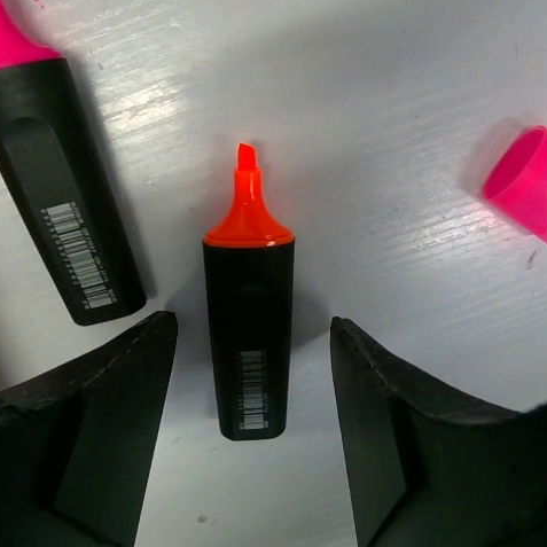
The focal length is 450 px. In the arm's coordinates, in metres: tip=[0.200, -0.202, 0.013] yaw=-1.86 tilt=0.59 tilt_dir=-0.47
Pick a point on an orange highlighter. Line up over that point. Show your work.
Orange highlighter: at (249, 249)
Spot straight below the gripper: (250, 326)
Gap right in the image: about -0.002 m
Gap up in the image: about 0.030 m
Image right, in the arm's axes = (cos(yaw), sin(yaw)) = (cos(-1.86), sin(-1.86)) = (-0.285, -0.958)
Image up, in the arm's axes = (-sin(yaw), cos(yaw)) = (0.958, -0.285)
Move = gap right * image right + gap up * image up = -0.002 * (-0.285, -0.958) + 0.030 * (0.958, -0.285) = (0.029, -0.007) m
Target = tip + move = (0.200, -0.202) + (0.029, -0.007) = (0.229, -0.209) m
Distance to move = sqrt(0.029^2 + (-0.007)^2) = 0.030 m
Already lined up (within 0.02 m)? 0.030 >= 0.02, so no
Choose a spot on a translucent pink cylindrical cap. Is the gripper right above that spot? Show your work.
Translucent pink cylindrical cap: at (545, 185)
Spot straight below the gripper: (250, 326)
Gap right in the image: about 0.087 m
Gap up in the image: about 0.047 m
Image right, in the arm's axes = (cos(yaw), sin(yaw)) = (cos(-1.86), sin(-1.86)) = (-0.285, -0.958)
Image up, in the arm's axes = (-sin(yaw), cos(yaw)) = (0.958, -0.285)
Move = gap right * image right + gap up * image up = 0.087 * (-0.285, -0.958) + 0.047 * (0.958, -0.285) = (0.020, -0.097) m
Target = tip + move = (0.200, -0.202) + (0.020, -0.097) = (0.220, -0.299) m
Distance to move = sqrt(0.020^2 + (-0.097)^2) = 0.099 m
Lined up (within 0.02 m)? 0.099 >= 0.02, so no
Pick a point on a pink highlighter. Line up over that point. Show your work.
Pink highlighter: at (17, 83)
Spot straight below the gripper: (250, 326)
Gap right in the image: about -0.058 m
Gap up in the image: about 0.073 m
Image right, in the arm's axes = (cos(yaw), sin(yaw)) = (cos(-1.86), sin(-1.86)) = (-0.285, -0.958)
Image up, in the arm's axes = (-sin(yaw), cos(yaw)) = (0.958, -0.285)
Move = gap right * image right + gap up * image up = -0.058 * (-0.285, -0.958) + 0.073 * (0.958, -0.285) = (0.086, 0.035) m
Target = tip + move = (0.200, -0.202) + (0.086, 0.035) = (0.286, -0.167) m
Distance to move = sqrt(0.086^2 + 0.035^2) = 0.093 m
Already lined up (within 0.02 m)? 0.093 >= 0.02, so no
